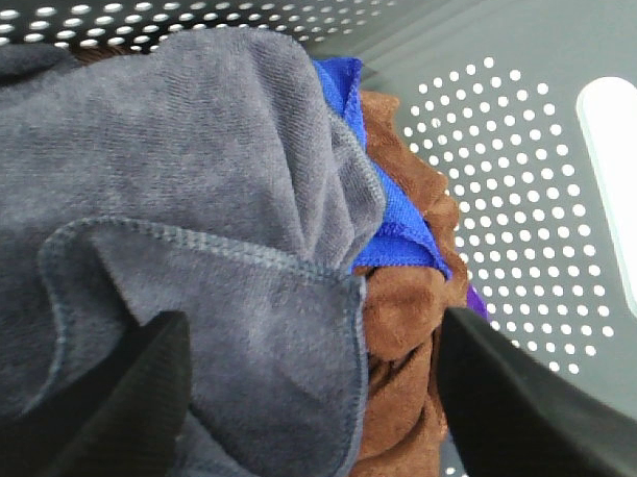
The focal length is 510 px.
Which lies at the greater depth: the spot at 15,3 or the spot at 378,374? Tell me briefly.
Probably the spot at 378,374.
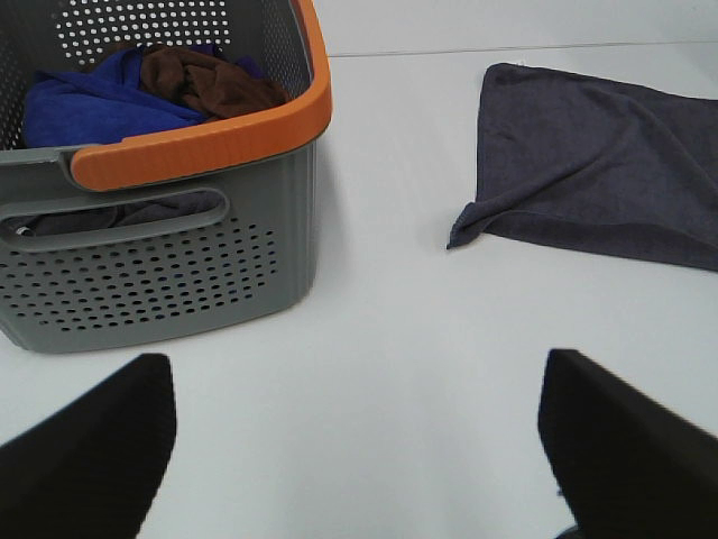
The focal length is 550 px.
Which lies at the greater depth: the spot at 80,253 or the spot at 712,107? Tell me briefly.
Probably the spot at 712,107.
